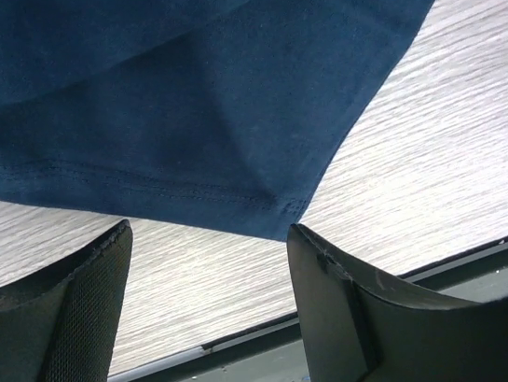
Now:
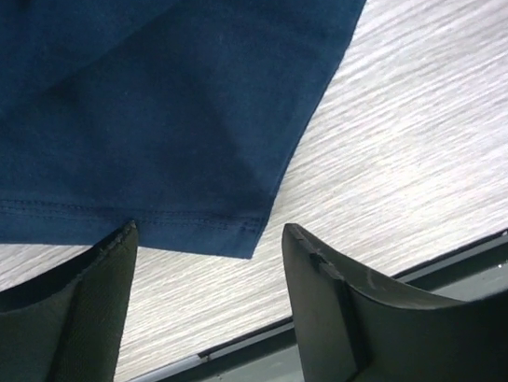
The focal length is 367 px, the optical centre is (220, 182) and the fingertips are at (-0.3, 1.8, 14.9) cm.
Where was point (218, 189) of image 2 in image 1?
[270, 168]
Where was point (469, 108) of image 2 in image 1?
[501, 115]
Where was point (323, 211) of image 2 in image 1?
[356, 203]
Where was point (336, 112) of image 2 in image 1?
[387, 107]
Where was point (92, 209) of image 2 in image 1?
[148, 179]
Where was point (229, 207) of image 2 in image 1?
[276, 187]
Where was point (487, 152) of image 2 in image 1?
[507, 159]
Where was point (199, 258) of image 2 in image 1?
[235, 240]
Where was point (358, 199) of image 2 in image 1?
[389, 194]
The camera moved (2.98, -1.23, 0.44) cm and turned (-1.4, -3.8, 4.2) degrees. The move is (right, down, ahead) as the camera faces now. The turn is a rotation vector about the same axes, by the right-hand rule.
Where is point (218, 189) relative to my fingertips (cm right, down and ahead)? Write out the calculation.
Same point in image 1: (270, 168)
Lens distortion: small
Without the rotation = (270, 168) rotated by (1.4, 3.8, -4.2) degrees = (294, 154)
Shift in x = 294 - 218 = 76 px
Pixels from centre = 294 - 220 = 74 px
Depth = (focal length · move right - pixels from centre · move ahead) / shift = (367 · 2.98 - 74 · 0.44) / 76 = (1093.66 - 32.56) / 76 = 1061.1 / 76 = 14.0 cm
Right of the camera = (x - centre x) · depth / focal length = (218 - 220) · 14.0 / 367 = -0.1 cm
Down from the camera = (y - centre y) · depth / focal length = (189 - 182) · 14.0 / 367 = 0.3 cm
From the fingertips = (right, down, depth) - fingertips = (-0.1, 0.3, 14.0) - (-0.3, 1.8, 14.9) = (0.2, -1.5, -0.9) cm
Would the fingertips close on that exact spot? maybe
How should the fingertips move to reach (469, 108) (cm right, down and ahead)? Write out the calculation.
Same point in image 1: (501, 115)
Lens distortion: small
Without the rotation = (501, 115) rotated by (1.4, 3.8, -4.2) degrees = (537, 79)
Shift in x = 537 - 469 = 68 px
Pixels from centre = 537 - 220 = 317 px
Depth = (focal length · move right - pixels from centre · move ahead) / shift = (367 · 2.98 - 317 · 0.44) / 68 = (1093.66 - 139.48) / 68 = 954.18 / 68 = 14.0 cm
Right of the camera = (x - centre x) · depth / focal length = (469 - 220) · 14.0 / 367 = 9.5 cm
Down from the camera = (y - centre y) · depth / focal length = (108 - 182) · 14.0 / 367 = -2.8 cm
From the fingertips = (right, down, depth) - fingertips = (9.5, -2.8, 14.0) - (-0.3, 1.8, 14.9) = (9.8, -4.6, -0.9) cm
Would the fingertips close on that exact spot? no
